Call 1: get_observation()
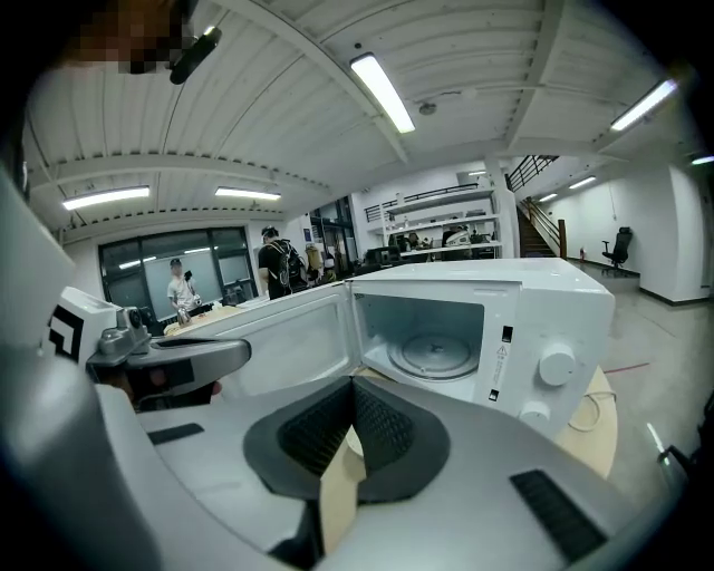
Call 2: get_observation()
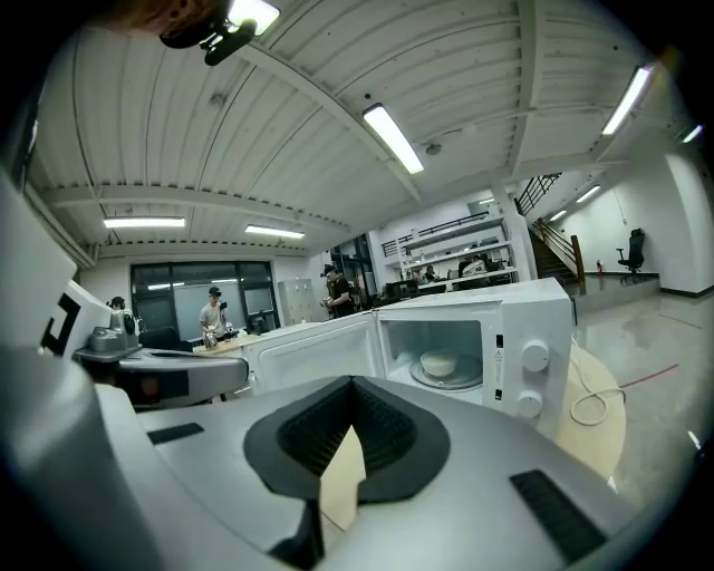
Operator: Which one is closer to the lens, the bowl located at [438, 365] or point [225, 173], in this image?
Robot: bowl located at [438, 365]
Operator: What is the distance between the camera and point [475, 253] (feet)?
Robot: 8.7
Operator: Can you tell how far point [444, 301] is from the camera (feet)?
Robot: 1.1
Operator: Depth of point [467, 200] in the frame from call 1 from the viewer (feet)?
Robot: 7.9
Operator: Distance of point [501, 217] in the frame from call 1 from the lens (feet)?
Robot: 7.1
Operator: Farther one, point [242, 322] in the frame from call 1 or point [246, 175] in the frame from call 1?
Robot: point [246, 175] in the frame from call 1
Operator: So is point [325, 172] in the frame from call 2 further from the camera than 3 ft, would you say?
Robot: yep
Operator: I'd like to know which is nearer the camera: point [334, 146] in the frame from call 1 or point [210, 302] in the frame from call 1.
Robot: point [334, 146] in the frame from call 1
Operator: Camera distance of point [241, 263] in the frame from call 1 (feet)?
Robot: 12.6
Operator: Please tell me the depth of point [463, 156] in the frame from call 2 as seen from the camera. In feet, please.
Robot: 6.5
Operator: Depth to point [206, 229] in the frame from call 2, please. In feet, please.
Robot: 8.4
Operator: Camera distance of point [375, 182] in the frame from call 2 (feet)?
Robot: 8.4
